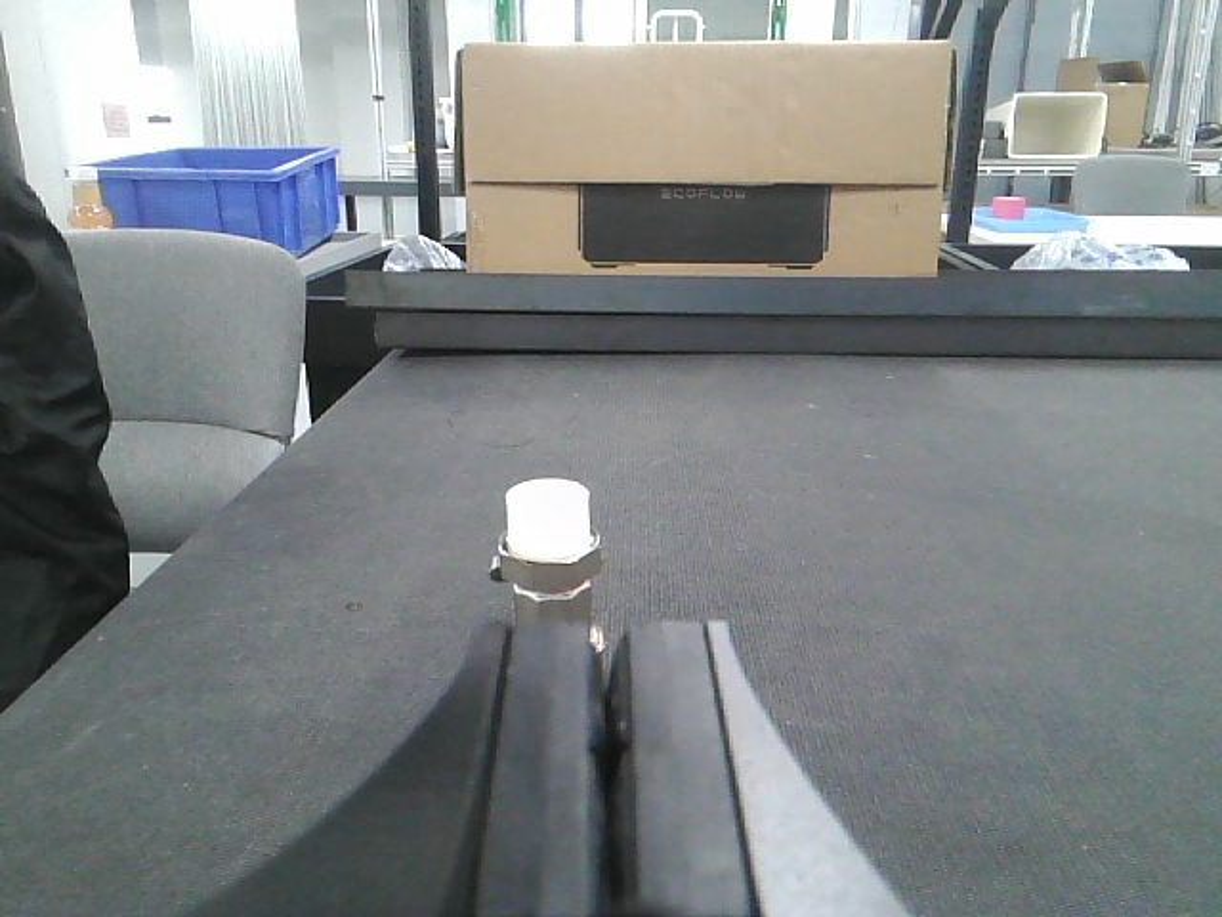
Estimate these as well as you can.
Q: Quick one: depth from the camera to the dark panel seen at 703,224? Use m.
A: 0.877 meters
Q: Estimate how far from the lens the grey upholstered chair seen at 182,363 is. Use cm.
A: 112.3 centimeters
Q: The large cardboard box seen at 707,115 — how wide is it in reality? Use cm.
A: 20.6 centimeters
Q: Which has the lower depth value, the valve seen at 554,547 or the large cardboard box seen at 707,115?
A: The valve
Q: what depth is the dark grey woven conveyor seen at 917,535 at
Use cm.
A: 55.0 centimeters
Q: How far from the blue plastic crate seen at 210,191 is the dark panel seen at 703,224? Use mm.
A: 827 millimeters
